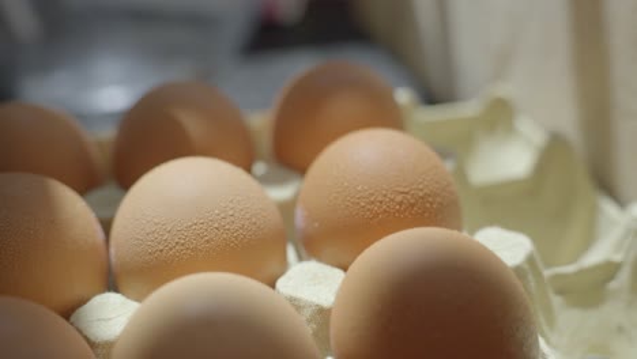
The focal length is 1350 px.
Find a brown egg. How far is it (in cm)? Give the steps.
Position in the image: (195, 226)
Endpoints: (110, 237), (281, 216)
Size in the image = sqrt((281 - 110)^2 + (237 - 216)^2) = 172 px
True size ≈ 4.4 cm
Distance from the camera = focal length * true size / size in the image = 1350 * 4.4 / 172 = 34.5 cm
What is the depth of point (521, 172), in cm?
44.1
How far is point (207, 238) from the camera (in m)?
0.343
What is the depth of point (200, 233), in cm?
34.3
